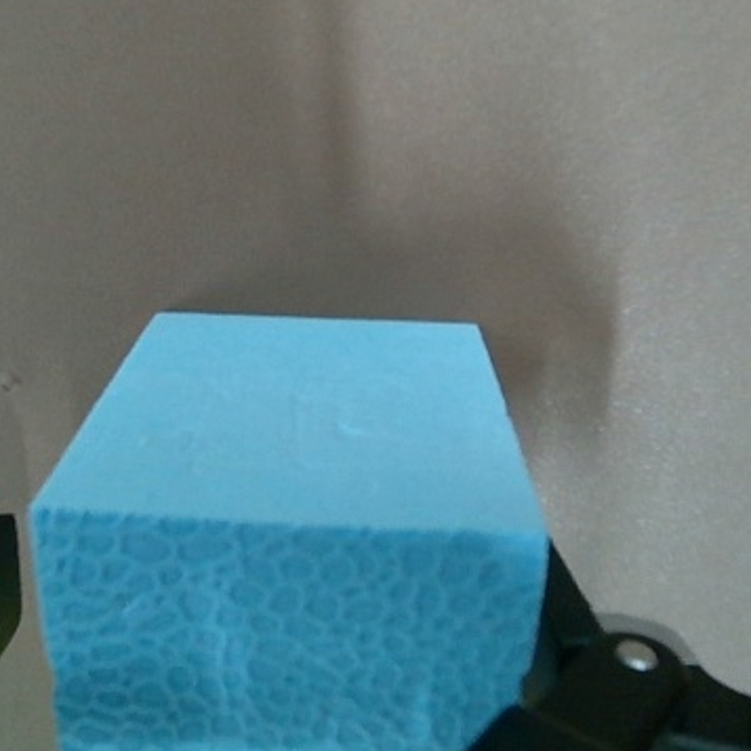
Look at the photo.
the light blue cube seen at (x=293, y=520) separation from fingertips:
8.0 cm
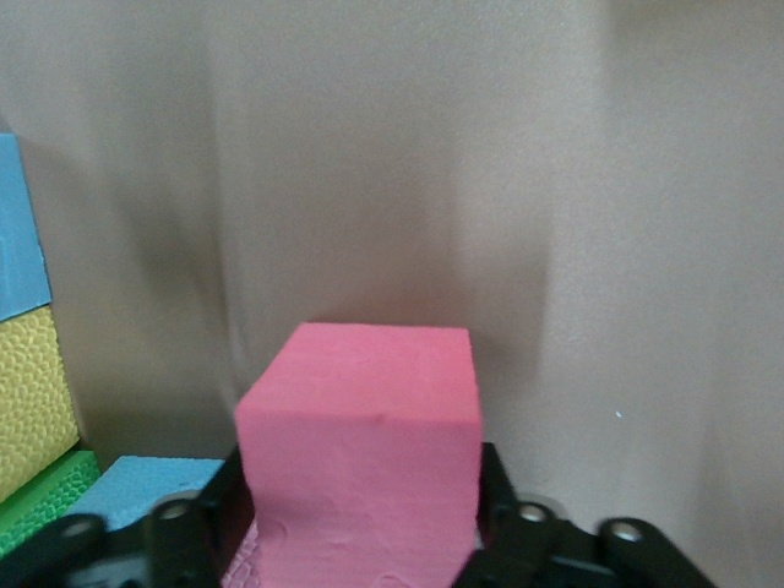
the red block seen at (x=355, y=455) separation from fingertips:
5.6 cm
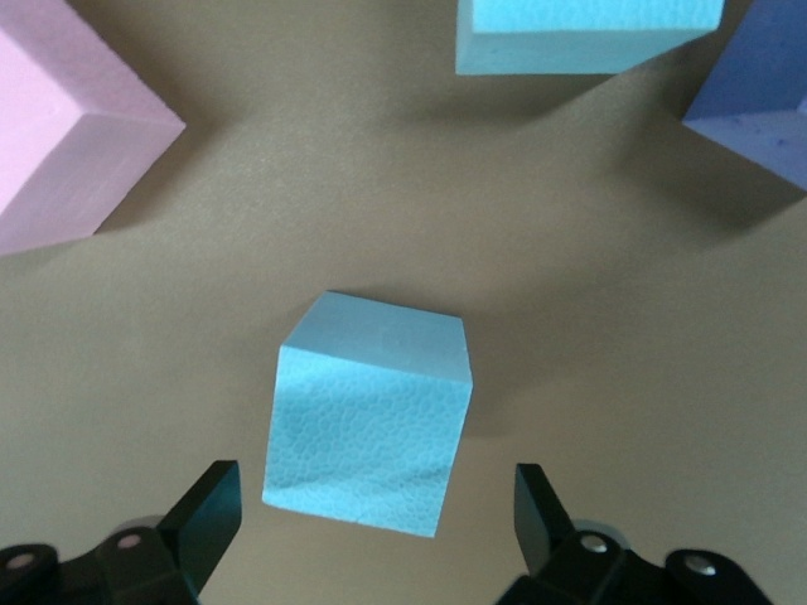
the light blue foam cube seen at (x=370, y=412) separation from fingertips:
3.2 cm
